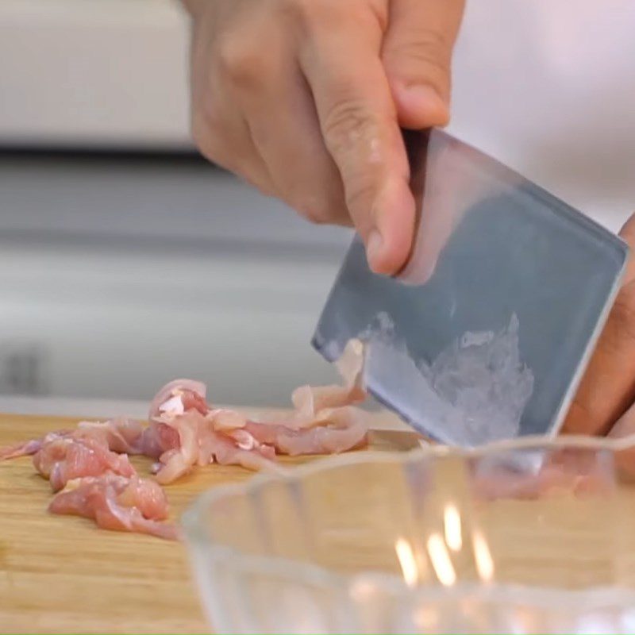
the cleaver knife at pixel (477,302) measured width	8.5 cm
lens-to-cleaver knife at pixel (477,302) distance	61.0 cm
